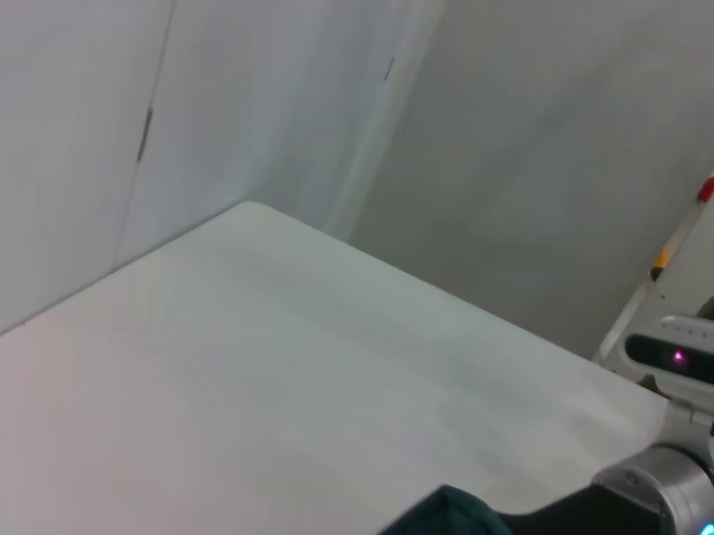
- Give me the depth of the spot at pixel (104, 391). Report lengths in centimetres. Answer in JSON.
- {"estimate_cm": 45.1}
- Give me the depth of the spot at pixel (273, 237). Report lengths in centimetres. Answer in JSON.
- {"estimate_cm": 71.8}
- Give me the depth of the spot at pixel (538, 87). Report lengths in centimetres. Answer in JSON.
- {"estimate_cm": 128.6}
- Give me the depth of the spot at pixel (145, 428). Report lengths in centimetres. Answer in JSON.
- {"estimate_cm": 43.7}
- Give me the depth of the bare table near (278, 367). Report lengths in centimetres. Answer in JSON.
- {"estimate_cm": 53.9}
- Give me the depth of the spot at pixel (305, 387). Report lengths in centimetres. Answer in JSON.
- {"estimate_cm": 53.1}
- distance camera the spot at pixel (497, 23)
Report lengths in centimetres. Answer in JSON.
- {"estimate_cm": 125.5}
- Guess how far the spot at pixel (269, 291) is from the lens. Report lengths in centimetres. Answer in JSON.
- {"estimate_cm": 62.6}
